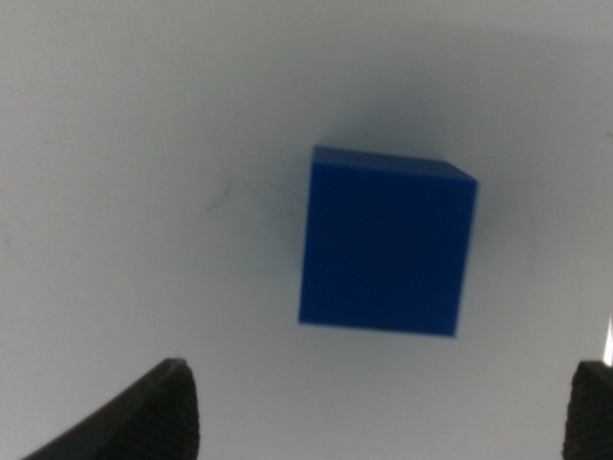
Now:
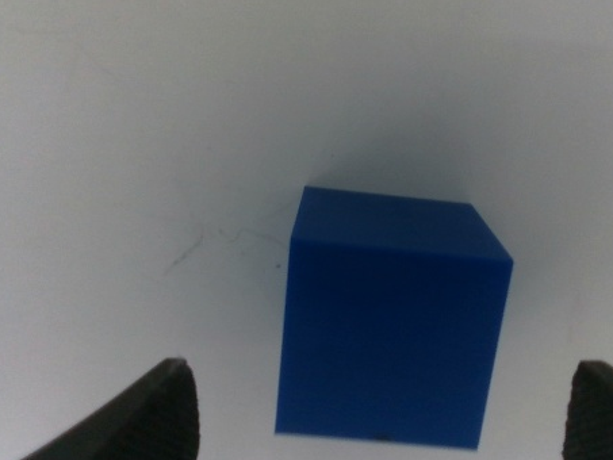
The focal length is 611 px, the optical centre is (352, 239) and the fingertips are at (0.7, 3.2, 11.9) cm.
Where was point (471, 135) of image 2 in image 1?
[445, 105]
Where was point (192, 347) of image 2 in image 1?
[222, 282]
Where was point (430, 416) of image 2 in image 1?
[419, 305]
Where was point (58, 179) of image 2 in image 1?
[112, 137]
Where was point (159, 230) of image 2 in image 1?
[194, 182]
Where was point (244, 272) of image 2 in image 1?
[264, 218]
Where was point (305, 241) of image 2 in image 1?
[324, 166]
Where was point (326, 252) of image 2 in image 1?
[340, 175]
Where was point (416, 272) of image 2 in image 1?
[407, 190]
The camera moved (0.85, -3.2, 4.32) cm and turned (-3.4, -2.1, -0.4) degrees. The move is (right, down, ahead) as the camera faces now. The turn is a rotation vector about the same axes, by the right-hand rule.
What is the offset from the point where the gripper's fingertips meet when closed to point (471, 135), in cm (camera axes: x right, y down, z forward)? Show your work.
Match in image 1: (445, 105)
Lens distortion: small
Without the rotation = (445, 105) rotated by (3.4, 2.1, 0.4) degrees = (471, 66)
Shift in y = 66 − 135 = -69 px
Pixels from centre = 66 − 239 = -173 px
Depth = (focal length × move down − pixels from centre × move ahead) / shift = (611 × (-3.2) − (-173) × 4.32) / (-69) = (-1955.2 − (-747.36)) / (-69) = -1207.84 / (-69) = 17.5 cm
Right of the camera = (x − centre x) × depth / focal length = (471 − 352) × 17.5 / 611 = 3.4 cm
Down from the camera = (y − centre y) × depth / focal length = (135 − 239) × 17.5 / 611 = -3.0 cm
From the fingertips = (right, down, depth) − fingertips = (3.4, -3.0, 17.5) − (0.7, 3.2, 11.9) = (2.7, -6.2, 5.6) cm
Between the fingers? no
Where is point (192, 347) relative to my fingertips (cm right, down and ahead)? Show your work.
Match in image 1: (222, 282)
Lens distortion: small
Without the rotation = (222, 282) rotated by (3.4, 2.1, 0.4) degrees = (245, 245)
Shift in y = 245 − 347 = -102 px
Pixels from centre = 245 − 239 = 6 px
Depth = (focal length × move down − pixels from centre × move ahead) / shift = (611 × (-3.2) − 6 × 4.32) / (-102) = (-1955.2 − 25.92) / (-102) = -1981.12 / (-102) = 19.4 cm
Right of the camera = (x − centre x) × depth / focal length = (192 − 352) × 19.4 / 611 = -5.1 cm
Down from the camera = (y − centre y) × depth / focal length = (347 − 239) × 19.4 / 611 = 3.4 cm
From the fingertips = (right, down, depth) − fingertips = (-5.1, 3.4, 19.4) − (0.7, 3.2, 11.9) = (-5.8, 0.2, 7.5) cm
Between the fingers? no
